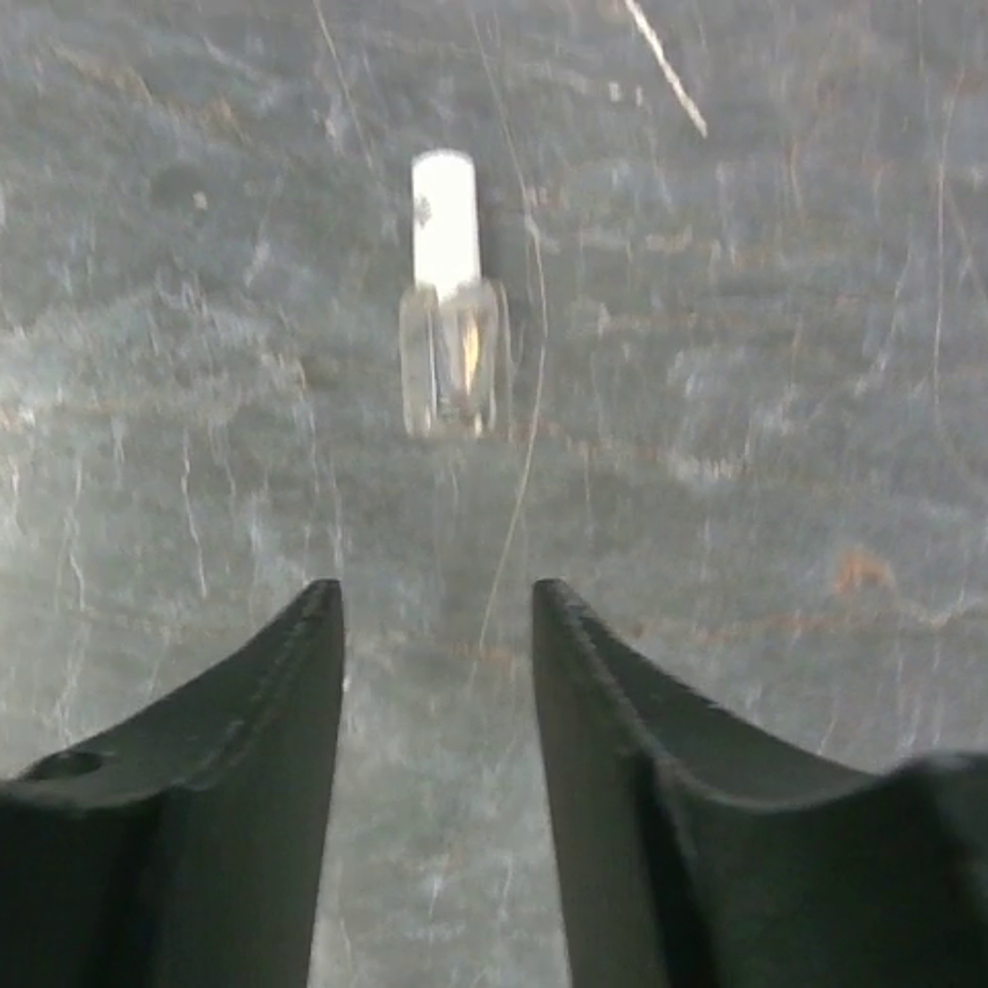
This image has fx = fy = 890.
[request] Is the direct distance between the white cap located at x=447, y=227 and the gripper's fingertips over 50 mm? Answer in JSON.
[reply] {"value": true}
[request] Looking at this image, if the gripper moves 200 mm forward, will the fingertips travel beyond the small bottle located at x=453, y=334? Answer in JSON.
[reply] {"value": true}
